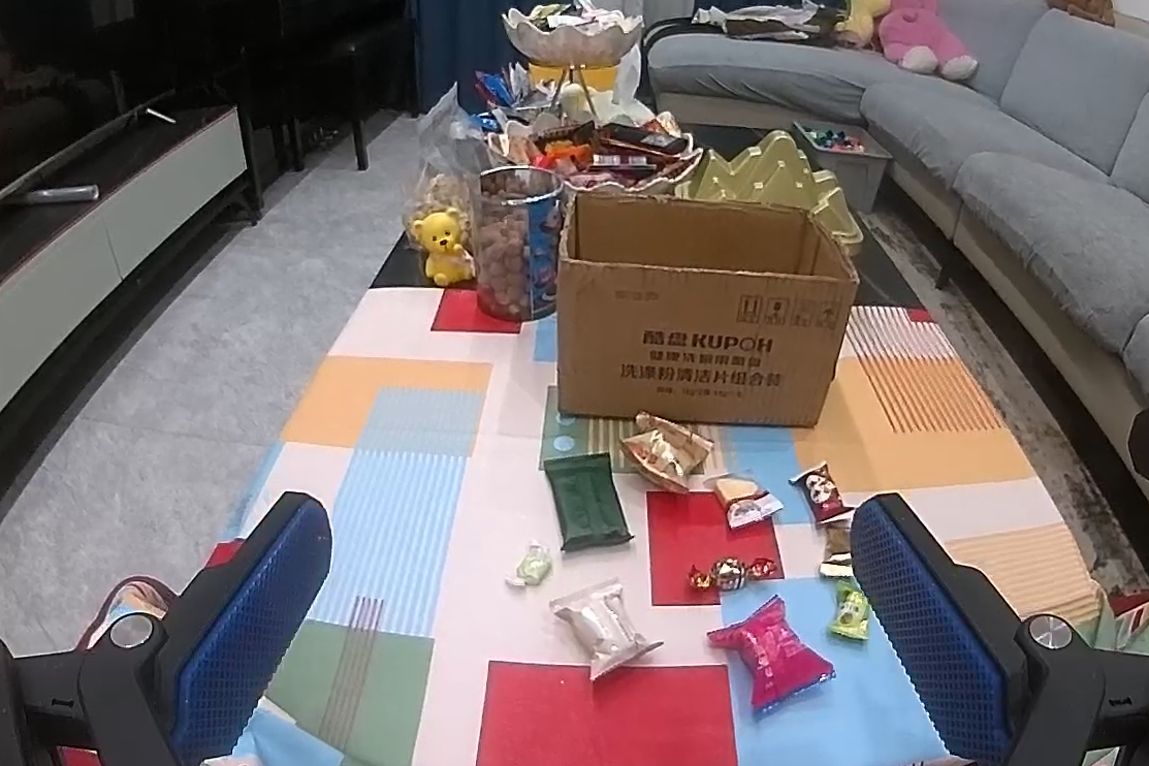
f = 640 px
Before the grasp: does the dark green packet fit within a 3 centimeters grip aperture?
Answer: no
Estimate the brown cardboard box's real width, not how big it looks in the image.
Answer: 22.9 centimeters
Could you work out the distance between the brown cardboard box located at (692, 312) and the dark green packet located at (583, 484)?
Answer: 15.7 centimeters
